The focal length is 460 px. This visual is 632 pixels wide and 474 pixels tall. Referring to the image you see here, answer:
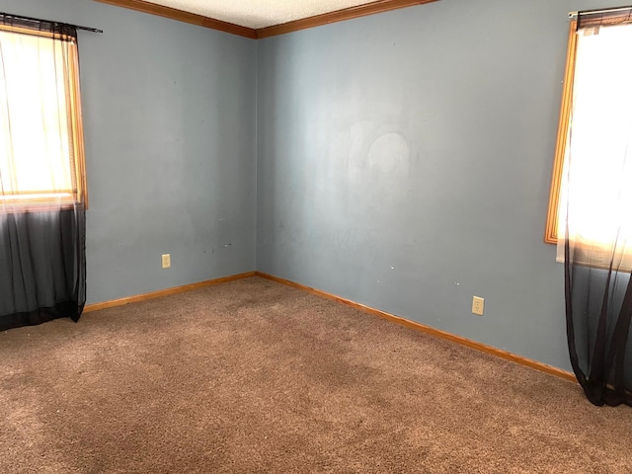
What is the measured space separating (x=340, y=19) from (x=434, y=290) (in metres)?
2.13

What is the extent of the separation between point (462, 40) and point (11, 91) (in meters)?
2.81

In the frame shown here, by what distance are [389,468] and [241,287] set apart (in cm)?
254

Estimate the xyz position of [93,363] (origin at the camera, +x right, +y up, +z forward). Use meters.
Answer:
(-1.28, -0.73, 2.65)

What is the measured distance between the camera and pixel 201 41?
12.5 feet

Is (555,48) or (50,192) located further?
(50,192)

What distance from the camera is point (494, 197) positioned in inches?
111

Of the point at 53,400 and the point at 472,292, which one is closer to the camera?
the point at 53,400

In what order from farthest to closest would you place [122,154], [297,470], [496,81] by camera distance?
[122,154]
[496,81]
[297,470]

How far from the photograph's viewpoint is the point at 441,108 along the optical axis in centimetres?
299

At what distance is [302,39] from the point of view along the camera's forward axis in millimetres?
3799

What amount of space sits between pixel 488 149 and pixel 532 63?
518mm

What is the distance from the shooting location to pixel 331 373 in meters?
2.60

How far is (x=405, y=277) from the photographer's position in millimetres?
3334

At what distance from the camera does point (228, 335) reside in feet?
10.2

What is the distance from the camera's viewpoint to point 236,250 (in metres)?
4.36

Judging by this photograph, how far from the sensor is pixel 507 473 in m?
1.83

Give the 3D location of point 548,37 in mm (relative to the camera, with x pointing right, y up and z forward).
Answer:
(1257, 1081, 2492)

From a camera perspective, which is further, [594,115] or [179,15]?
[179,15]

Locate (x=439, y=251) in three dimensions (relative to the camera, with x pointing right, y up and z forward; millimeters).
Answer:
(837, -97, 3115)

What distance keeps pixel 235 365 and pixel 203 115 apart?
7.30 feet

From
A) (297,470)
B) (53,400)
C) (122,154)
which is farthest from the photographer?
(122,154)

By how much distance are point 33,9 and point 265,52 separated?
5.96ft
